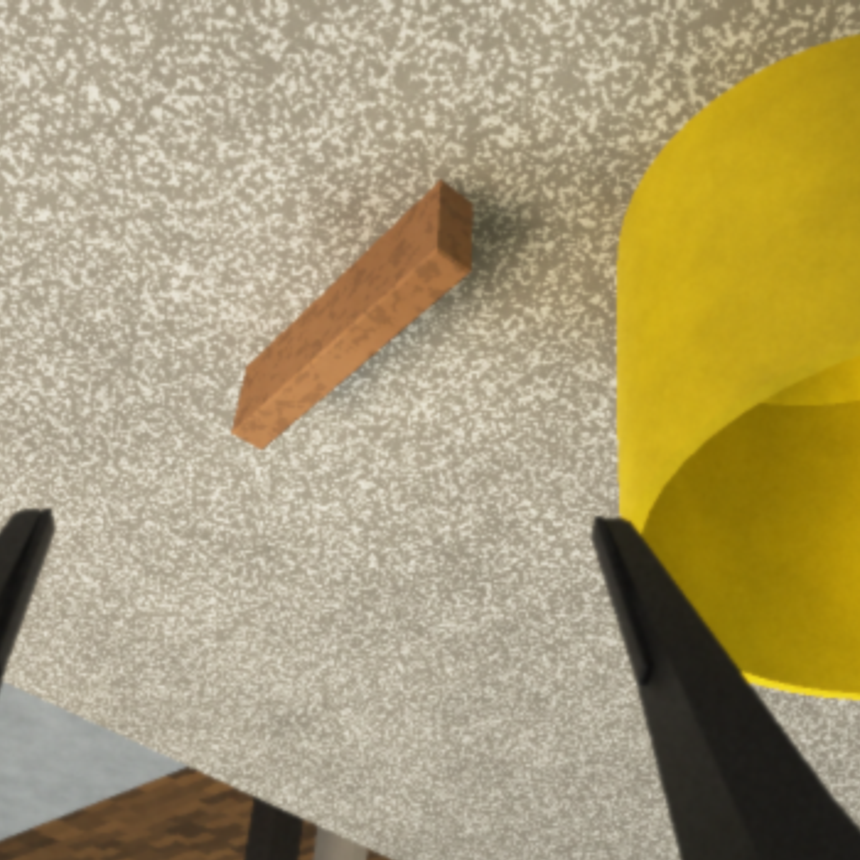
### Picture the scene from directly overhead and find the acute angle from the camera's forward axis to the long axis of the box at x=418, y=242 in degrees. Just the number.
39

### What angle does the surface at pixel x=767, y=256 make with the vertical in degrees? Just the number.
4

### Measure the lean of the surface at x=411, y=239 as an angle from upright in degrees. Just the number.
0

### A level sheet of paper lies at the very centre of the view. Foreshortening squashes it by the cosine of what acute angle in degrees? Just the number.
48

